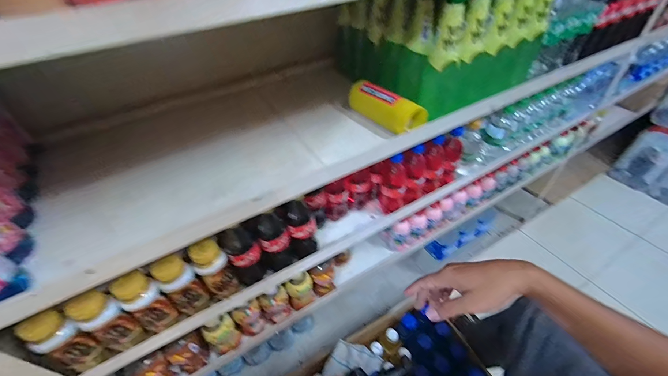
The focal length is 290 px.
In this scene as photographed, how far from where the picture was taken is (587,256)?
4.504 feet

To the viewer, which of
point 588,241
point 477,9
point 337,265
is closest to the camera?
point 477,9

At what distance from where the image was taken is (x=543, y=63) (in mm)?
626

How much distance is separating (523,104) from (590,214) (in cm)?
106.8

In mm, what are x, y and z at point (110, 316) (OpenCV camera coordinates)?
(-325, 187, 420)

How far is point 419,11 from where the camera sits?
1.538 feet

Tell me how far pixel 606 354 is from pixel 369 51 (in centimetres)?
60.2

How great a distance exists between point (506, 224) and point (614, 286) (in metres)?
0.63

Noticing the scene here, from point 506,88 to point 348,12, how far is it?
1.210 feet

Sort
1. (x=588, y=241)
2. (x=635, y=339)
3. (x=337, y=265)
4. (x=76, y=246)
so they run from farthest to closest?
1. (x=588, y=241)
2. (x=337, y=265)
3. (x=76, y=246)
4. (x=635, y=339)

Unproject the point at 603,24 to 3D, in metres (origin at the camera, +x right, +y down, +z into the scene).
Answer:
(0.595, -0.361, 0.637)

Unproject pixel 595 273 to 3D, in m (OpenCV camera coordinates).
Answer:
(1.241, 0.404, 1.371)

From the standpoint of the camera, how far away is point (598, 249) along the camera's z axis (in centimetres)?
135.2

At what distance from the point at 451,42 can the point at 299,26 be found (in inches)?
16.14

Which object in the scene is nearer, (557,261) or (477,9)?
(477,9)

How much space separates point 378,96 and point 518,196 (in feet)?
4.16

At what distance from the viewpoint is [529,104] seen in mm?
719

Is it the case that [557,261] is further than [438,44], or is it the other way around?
[557,261]

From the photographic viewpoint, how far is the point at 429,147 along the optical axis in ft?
2.03

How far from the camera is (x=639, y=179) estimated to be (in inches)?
54.67

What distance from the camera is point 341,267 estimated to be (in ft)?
2.51

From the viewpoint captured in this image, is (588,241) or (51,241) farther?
(588,241)

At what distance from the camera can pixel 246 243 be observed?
0.47 metres
